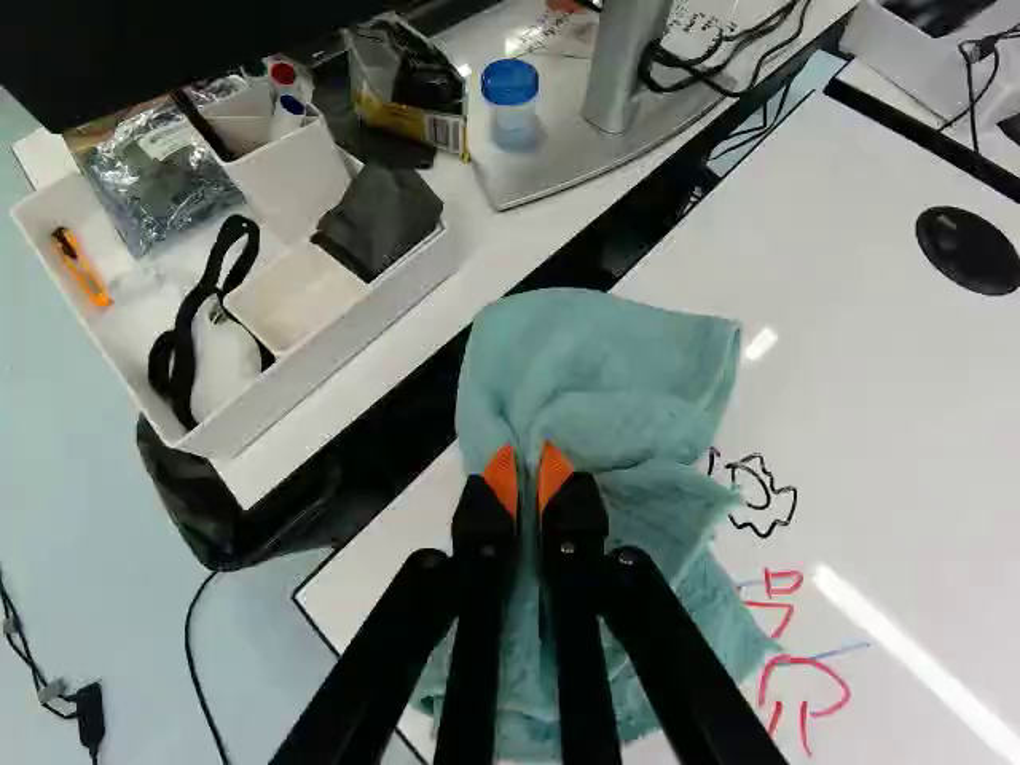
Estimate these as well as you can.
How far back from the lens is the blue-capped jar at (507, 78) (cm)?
Roughly 36.9 centimeters from the viewpoint.

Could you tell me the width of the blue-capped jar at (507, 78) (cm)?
That'd be about 4.4 centimeters.

